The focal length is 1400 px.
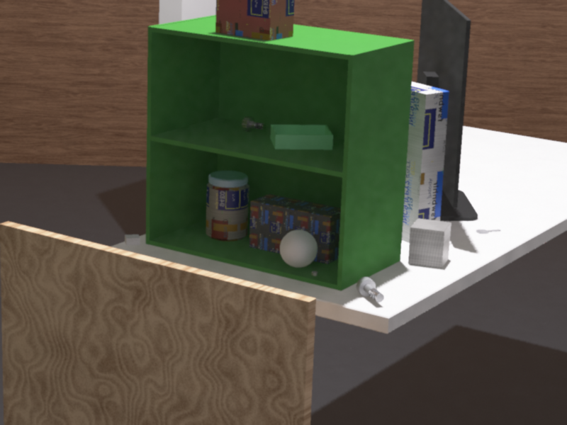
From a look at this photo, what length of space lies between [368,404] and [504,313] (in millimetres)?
870

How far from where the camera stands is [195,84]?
2652mm

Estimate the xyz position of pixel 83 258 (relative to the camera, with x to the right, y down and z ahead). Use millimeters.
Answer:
(-322, 75, 2266)

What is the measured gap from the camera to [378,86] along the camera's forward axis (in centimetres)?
238.8

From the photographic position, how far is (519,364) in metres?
3.946

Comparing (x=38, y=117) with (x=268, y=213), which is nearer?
(x=268, y=213)

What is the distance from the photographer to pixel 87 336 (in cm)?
229.8

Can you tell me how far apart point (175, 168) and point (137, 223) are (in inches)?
99.08

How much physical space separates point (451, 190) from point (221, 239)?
44.9 cm

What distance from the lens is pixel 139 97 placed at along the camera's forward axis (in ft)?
19.238

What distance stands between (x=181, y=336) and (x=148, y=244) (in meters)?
0.463

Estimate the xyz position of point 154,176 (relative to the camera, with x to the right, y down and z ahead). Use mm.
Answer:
(-238, -66, 2595)

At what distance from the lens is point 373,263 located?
2491 mm

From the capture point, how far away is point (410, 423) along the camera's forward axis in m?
3.537

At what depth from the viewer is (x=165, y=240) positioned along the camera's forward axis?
8.594ft

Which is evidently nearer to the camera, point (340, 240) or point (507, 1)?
point (340, 240)

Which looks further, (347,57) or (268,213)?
(268,213)
